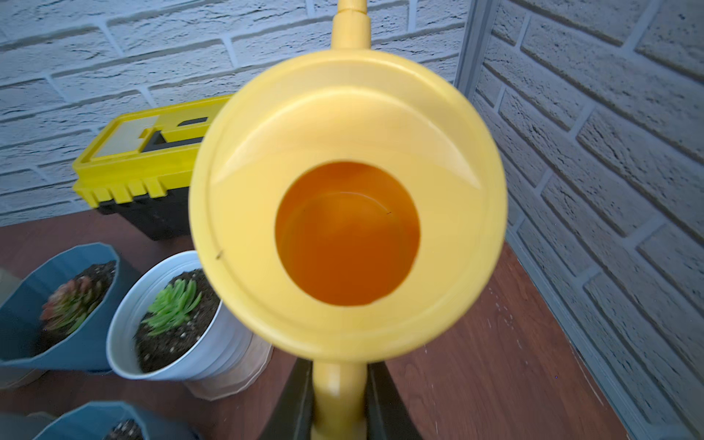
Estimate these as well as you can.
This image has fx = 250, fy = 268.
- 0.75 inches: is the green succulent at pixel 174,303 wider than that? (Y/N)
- Y
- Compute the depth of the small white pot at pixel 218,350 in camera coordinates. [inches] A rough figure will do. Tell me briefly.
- About 10 inches.
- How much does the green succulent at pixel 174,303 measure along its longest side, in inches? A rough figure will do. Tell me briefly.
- About 3 inches, I think.
